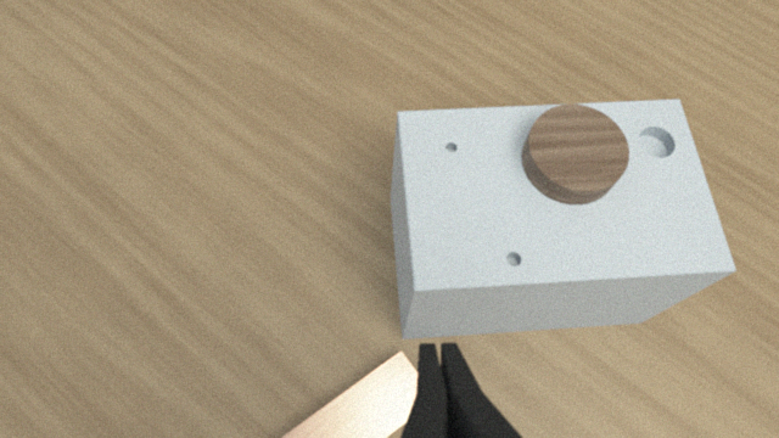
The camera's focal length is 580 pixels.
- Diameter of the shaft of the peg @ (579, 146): 1.3 inches
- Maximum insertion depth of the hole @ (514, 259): 0.2 inches
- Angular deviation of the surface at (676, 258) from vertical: 90°
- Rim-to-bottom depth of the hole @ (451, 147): 0.2 inches
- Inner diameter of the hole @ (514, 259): 0.2 inches
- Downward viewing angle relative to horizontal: 66°
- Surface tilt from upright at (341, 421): 90°
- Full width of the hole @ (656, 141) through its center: 0.5 inches
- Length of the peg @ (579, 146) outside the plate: 0.4 inches
